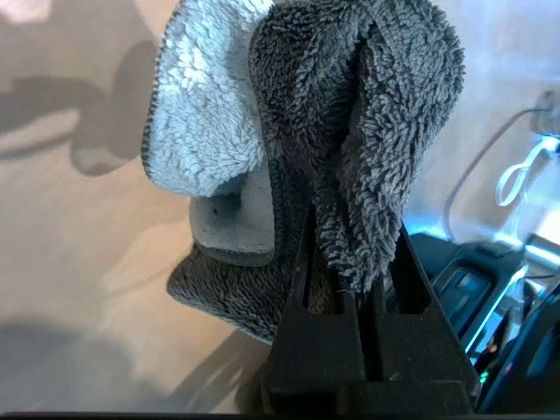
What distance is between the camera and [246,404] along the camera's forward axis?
626mm

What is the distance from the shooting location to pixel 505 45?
761 mm

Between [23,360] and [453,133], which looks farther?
[453,133]

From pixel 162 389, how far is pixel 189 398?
0.185 ft

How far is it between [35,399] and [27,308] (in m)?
0.102

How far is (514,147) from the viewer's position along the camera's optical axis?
1.021 meters

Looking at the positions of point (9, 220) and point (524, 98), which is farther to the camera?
point (524, 98)

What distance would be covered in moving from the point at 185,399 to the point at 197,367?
0.162 feet

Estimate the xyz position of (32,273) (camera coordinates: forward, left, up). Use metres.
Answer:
(0.334, 0.204, -0.053)

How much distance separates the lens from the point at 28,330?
348 mm

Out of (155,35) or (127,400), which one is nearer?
(155,35)

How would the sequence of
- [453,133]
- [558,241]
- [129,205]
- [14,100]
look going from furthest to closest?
[558,241], [453,133], [129,205], [14,100]

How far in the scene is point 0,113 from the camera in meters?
0.280

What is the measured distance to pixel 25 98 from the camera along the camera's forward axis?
0.287m

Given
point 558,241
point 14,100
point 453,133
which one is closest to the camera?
point 14,100

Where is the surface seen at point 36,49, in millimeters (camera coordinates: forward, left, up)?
(281, 168, 111)

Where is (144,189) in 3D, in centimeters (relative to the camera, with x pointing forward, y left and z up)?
(37.5, 12.7, 1.9)

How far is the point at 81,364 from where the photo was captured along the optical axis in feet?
1.298

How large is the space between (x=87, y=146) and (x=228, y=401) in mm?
443

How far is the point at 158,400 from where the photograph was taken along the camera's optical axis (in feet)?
1.599

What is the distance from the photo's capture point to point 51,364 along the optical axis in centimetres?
37.4

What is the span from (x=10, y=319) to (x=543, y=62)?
118.6cm

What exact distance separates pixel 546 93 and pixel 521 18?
377mm
